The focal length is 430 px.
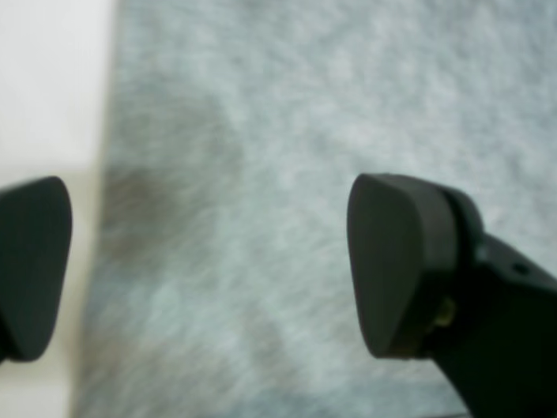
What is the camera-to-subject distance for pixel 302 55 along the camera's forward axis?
168 millimetres

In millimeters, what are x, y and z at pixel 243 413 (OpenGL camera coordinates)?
(-14, -79, -162)

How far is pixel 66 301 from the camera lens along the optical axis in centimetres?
16.1

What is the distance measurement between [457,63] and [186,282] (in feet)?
0.43

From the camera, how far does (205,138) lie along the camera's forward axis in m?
0.17

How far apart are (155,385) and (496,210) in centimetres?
14.8

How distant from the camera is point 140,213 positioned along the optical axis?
16.3 centimetres

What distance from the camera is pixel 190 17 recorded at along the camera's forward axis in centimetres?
16.6

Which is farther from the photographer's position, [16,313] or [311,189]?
[311,189]

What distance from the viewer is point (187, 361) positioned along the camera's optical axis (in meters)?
0.16

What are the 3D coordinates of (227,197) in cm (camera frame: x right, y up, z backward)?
(-2.0, 0.4, -16.5)

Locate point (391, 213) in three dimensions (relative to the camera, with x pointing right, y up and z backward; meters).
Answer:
(0.021, -0.001, -0.085)

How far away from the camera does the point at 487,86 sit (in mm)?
174

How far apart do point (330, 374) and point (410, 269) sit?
103 millimetres

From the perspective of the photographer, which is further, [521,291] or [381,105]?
[381,105]

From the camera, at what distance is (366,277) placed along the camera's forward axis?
95 mm

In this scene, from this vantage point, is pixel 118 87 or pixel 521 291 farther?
pixel 118 87

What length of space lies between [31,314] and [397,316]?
7.2cm

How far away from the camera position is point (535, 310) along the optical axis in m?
0.07

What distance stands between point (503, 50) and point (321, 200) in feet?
0.29

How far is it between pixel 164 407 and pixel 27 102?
13.4 centimetres
